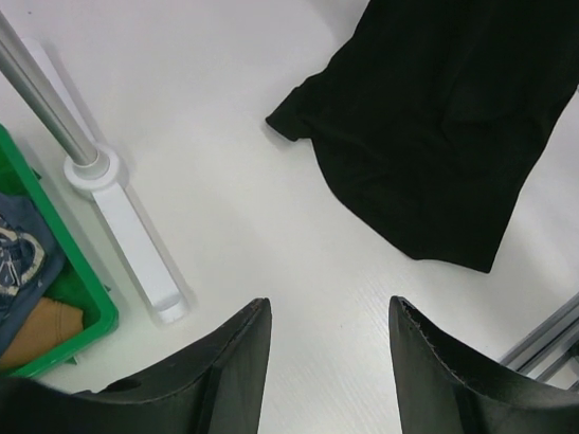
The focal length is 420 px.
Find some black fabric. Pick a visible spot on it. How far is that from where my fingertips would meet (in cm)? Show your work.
Where the fingertips would meet: pixel (328, 308), depth ≈ 14.9 cm
Black fabric: pixel (430, 116), depth ≈ 50.3 cm
Forward = object depth − fingertip depth = 50.3 − 14.9 = 35.4 cm
Right of the fingertips ≈ 12.6 cm
Down from the fingertips ≈ -18.7 cm
Straight-line distance = √(forward² + right² + down²) = √(35.4² + 12.6² + (-18.7)²) = 42.0 cm
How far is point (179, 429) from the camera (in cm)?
6.2
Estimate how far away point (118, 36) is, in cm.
51.1
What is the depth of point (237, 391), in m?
0.10
